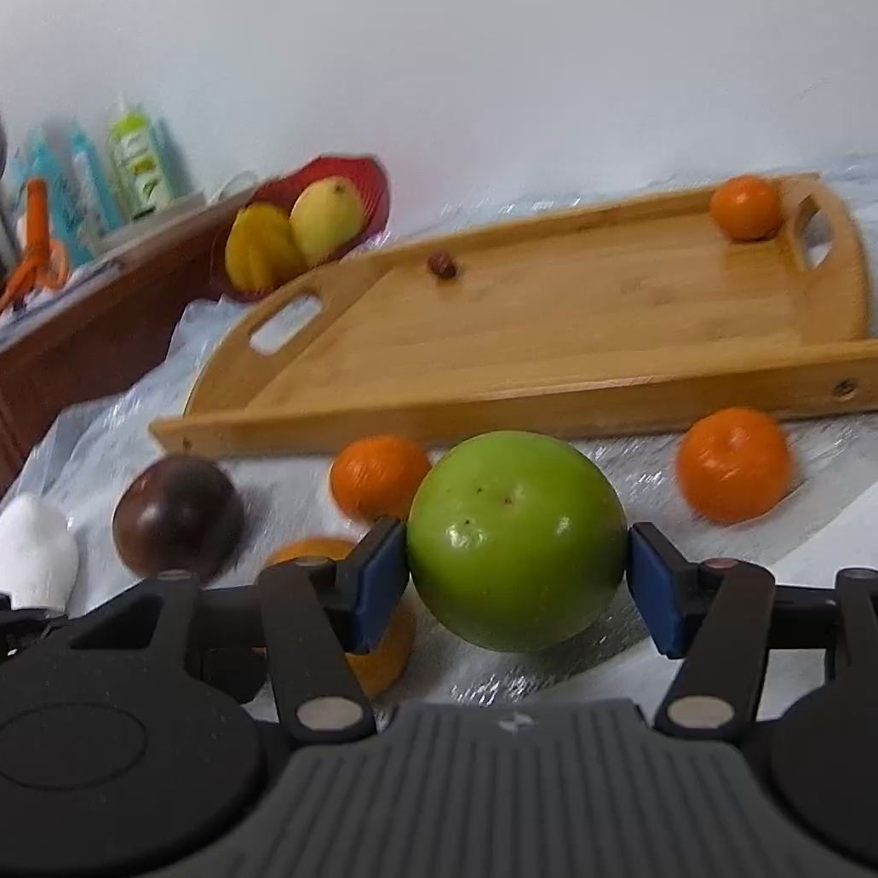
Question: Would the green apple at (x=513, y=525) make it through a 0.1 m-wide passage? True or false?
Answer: true

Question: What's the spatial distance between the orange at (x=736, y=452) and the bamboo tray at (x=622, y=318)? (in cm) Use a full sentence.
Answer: The orange at (x=736, y=452) and the bamboo tray at (x=622, y=318) sit about 14.2 cm from each other.

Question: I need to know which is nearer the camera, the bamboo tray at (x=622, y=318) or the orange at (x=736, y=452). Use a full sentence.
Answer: Checking the bamboo tray at (x=622, y=318) against the orange at (x=736, y=452), the one with less depth is the orange.

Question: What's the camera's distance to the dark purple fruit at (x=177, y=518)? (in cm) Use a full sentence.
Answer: The depth of the dark purple fruit at (x=177, y=518) is 22.9 cm.

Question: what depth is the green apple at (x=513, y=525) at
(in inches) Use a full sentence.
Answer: The green apple at (x=513, y=525) is at a depth of 4.8 in.

